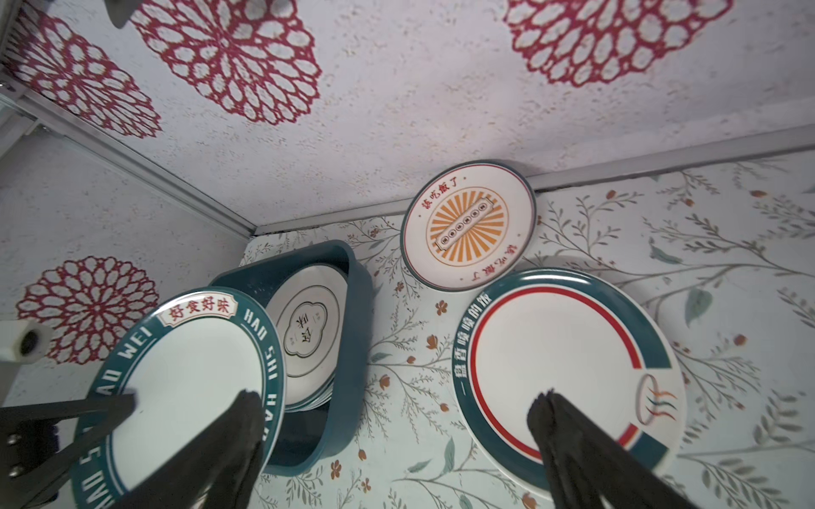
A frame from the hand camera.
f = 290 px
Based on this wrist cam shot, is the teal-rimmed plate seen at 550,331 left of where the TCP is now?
nope

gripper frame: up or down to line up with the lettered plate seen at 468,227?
down

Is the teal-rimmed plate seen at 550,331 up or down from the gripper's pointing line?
down

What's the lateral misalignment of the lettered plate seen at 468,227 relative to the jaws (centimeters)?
8.7 centimeters right

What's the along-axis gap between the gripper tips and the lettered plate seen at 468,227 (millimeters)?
282 millimeters

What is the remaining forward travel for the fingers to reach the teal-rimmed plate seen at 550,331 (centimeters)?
15.1 centimeters

